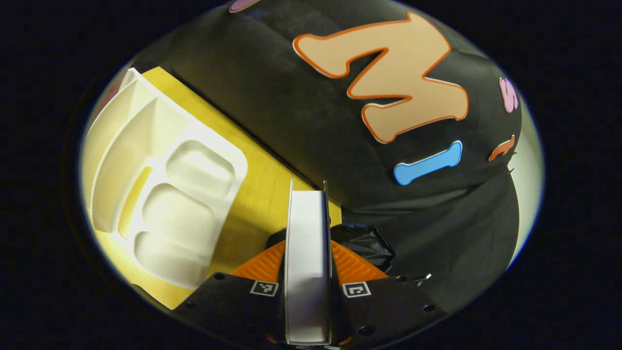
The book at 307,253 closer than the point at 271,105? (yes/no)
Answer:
Yes
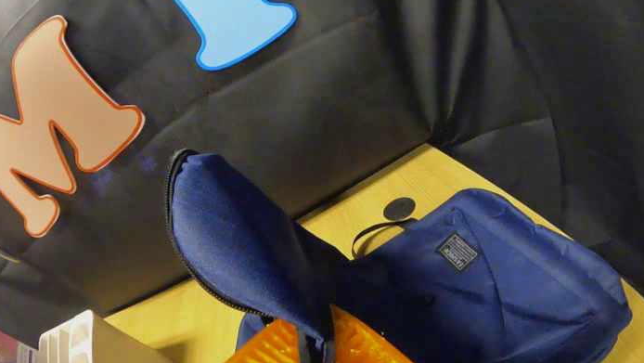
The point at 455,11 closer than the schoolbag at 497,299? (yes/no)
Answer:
No
